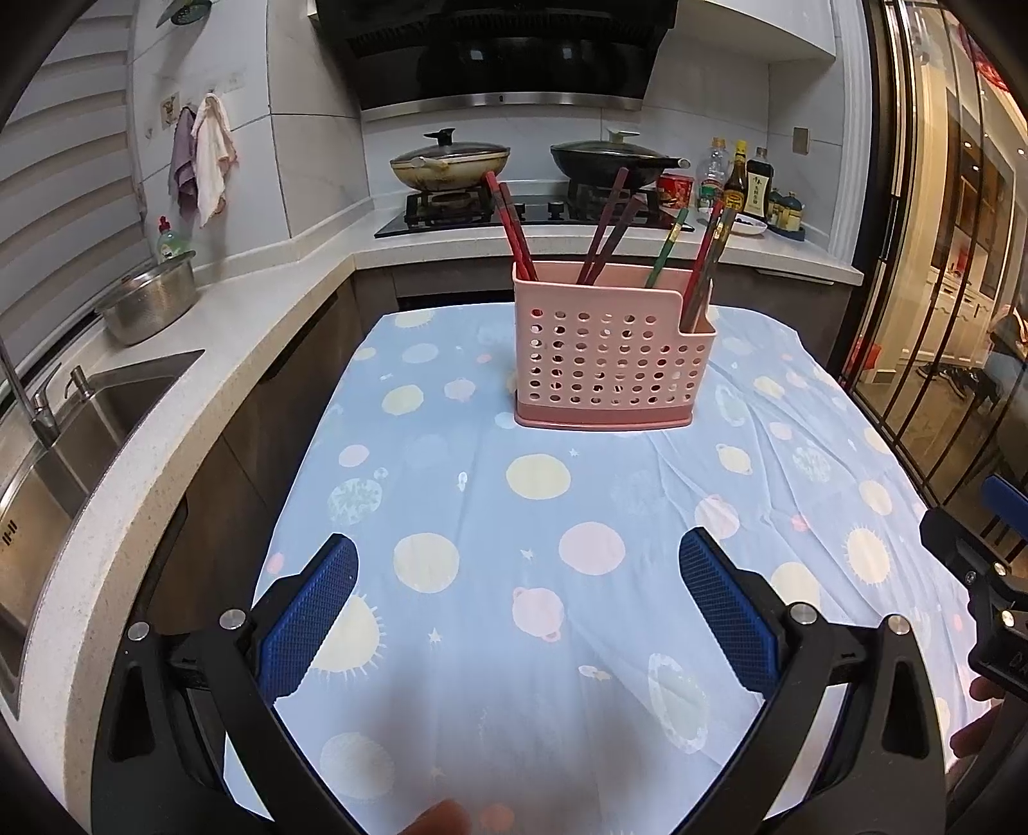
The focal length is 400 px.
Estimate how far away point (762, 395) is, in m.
0.412
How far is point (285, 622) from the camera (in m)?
0.066
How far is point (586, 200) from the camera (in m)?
0.918
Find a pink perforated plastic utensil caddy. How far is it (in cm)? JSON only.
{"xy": [604, 358], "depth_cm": 33.1}
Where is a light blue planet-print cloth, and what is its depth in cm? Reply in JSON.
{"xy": [522, 659], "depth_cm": 21.6}
